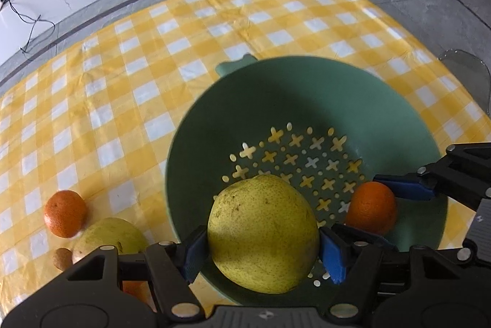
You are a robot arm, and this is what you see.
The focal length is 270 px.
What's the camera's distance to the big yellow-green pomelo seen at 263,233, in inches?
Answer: 4.7
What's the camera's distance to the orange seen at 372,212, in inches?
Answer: 6.8
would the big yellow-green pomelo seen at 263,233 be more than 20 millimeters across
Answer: yes
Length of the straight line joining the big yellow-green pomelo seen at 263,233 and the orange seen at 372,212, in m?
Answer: 0.090
